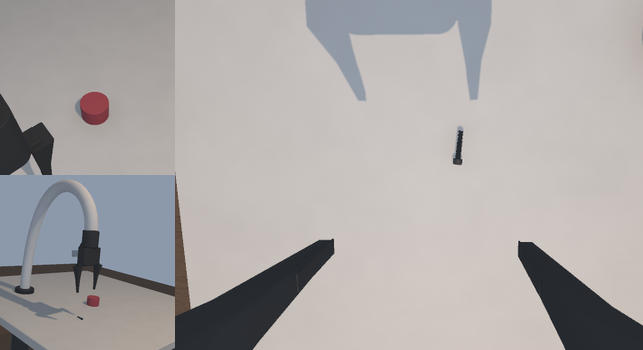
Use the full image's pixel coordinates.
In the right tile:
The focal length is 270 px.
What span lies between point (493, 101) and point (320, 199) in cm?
17.0

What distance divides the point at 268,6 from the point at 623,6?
0.909 feet

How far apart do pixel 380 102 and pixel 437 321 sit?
206mm

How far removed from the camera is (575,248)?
0.23m

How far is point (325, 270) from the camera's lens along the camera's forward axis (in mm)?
261

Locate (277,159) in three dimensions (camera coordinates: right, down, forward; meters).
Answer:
(-0.109, -0.013, 0.247)

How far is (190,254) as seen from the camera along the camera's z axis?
0.898ft

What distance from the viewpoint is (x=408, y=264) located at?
0.822ft

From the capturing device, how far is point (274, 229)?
259 mm

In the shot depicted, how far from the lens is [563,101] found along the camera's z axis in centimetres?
20.7

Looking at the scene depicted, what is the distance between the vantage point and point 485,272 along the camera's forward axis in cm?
24.3

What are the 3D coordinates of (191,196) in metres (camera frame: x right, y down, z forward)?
(-0.184, 0.018, 0.263)

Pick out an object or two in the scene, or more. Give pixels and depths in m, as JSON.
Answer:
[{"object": "bolt", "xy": [458, 150], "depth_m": 0.220}]

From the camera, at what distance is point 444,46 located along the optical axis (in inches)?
8.33
